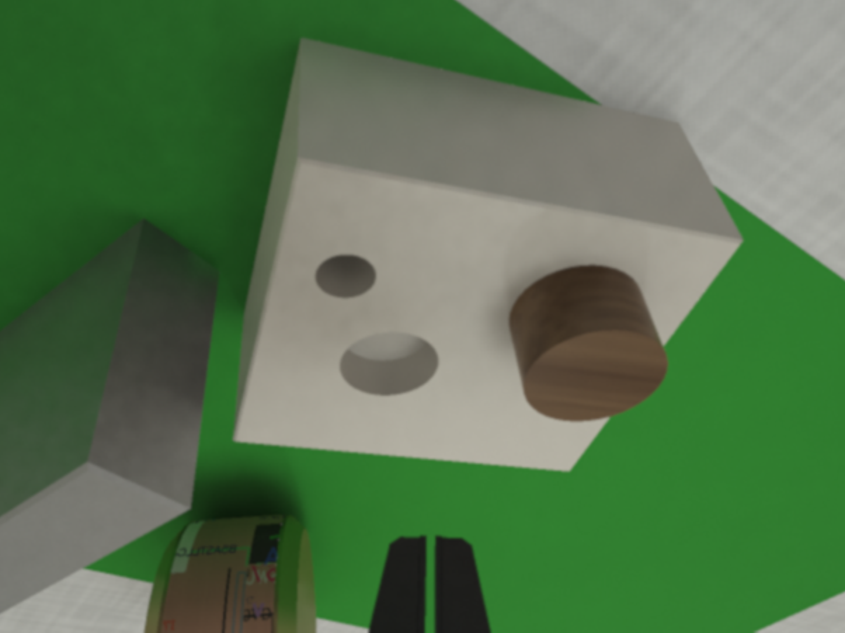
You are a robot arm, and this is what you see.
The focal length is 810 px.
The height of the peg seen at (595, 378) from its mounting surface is 1.4cm.
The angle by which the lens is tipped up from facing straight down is 47 degrees.
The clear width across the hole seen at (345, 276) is 0.9cm.
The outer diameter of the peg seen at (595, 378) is 2.3cm.
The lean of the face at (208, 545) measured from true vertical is 30 degrees.
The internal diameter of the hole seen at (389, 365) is 1.7cm.
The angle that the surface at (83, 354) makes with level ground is 90 degrees.
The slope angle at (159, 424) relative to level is 90 degrees.
